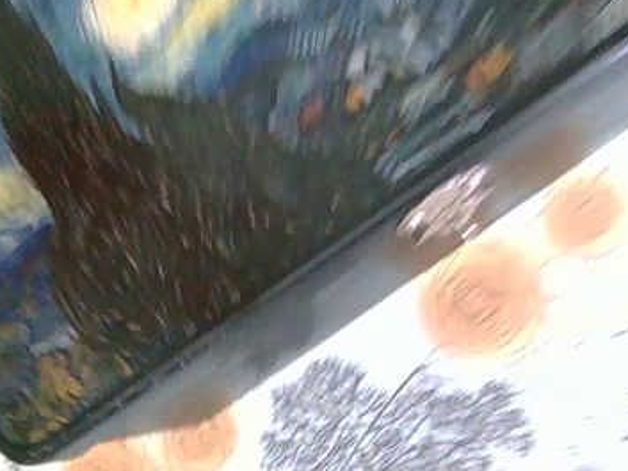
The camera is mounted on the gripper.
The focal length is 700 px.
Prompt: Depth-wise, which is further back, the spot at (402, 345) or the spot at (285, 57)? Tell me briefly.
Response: Probably the spot at (402, 345).

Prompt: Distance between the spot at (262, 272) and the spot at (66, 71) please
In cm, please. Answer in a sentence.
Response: My estimate is 8.1 centimeters.

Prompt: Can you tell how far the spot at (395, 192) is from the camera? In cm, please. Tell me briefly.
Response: Maybe 15.1 centimeters.

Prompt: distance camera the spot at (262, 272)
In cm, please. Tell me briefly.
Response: Roughly 15.7 centimeters from the viewpoint.

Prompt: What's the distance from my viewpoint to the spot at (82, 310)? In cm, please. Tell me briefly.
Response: 16.9 centimeters or so.

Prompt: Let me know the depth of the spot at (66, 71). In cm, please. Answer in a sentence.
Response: It's roughly 18.3 centimeters from the lens.

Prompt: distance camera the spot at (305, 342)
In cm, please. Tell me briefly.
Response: Somewhere near 21.9 centimeters.

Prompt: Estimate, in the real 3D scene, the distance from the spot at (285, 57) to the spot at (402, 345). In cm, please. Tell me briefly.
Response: Best guess: 10.8 centimeters.

